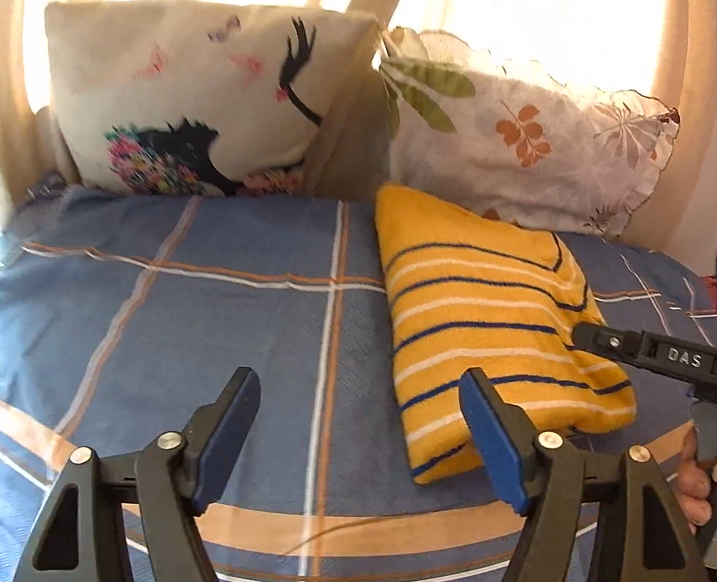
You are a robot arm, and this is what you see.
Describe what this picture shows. A gripper's dark jaws reach over a bed with a blue plaid cover, where a folded yellow striped piece of clothing lies in front of printed pillows, and part of a hand and another gripper show at the right.
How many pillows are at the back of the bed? Two
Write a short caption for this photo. Folded striped garment on a bed
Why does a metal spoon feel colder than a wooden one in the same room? Metal conducts heat away from your hand faster than wood does.
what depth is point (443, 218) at Roughly 12.2 inches.
